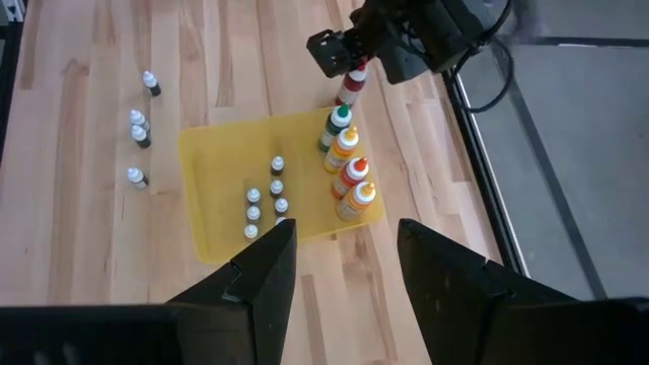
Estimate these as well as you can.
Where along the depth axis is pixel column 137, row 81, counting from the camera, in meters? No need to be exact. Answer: ~0.53 meters
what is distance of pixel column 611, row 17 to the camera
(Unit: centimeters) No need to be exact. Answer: ~234 centimeters
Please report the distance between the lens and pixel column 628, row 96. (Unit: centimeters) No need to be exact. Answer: ~207 centimeters
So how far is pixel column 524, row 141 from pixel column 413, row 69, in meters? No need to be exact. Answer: ~1.70 meters
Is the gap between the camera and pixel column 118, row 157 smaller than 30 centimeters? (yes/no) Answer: no
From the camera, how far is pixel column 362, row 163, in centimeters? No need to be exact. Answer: ~44 centimeters
